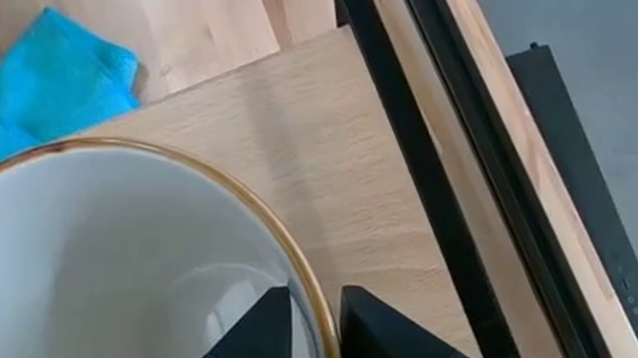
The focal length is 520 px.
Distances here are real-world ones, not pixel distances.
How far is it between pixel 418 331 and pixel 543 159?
0.30m

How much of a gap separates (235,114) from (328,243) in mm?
67

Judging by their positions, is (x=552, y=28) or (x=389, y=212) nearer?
(x=389, y=212)

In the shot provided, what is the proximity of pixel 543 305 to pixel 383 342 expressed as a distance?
300mm

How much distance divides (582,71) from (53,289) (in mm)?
1355

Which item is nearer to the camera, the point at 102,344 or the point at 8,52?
the point at 102,344

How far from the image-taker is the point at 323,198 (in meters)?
0.21

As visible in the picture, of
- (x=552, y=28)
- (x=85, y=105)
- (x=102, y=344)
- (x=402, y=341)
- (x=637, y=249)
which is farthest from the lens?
(x=552, y=28)

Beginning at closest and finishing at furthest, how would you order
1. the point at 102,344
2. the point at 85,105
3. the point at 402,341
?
1. the point at 402,341
2. the point at 102,344
3. the point at 85,105

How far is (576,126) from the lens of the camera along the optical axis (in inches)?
27.42

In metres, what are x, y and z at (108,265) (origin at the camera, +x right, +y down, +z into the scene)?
(-0.053, 0.022, 0.125)

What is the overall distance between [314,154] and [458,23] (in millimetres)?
198

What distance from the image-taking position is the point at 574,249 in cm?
33.8

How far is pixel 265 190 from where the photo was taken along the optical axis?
0.702 feet

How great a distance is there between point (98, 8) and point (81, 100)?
0.281 feet

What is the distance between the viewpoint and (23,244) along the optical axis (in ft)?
0.37

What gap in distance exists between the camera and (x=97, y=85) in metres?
0.37

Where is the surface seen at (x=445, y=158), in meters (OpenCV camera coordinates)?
(0.084, -0.013, 0.363)

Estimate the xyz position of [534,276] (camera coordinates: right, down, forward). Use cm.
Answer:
(13.7, 6.4, 34.4)

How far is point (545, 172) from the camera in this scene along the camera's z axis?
0.35 m

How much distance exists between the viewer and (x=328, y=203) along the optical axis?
0.693 ft

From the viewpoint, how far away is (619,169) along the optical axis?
47.54 inches

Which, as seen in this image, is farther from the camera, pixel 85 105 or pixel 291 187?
pixel 85 105
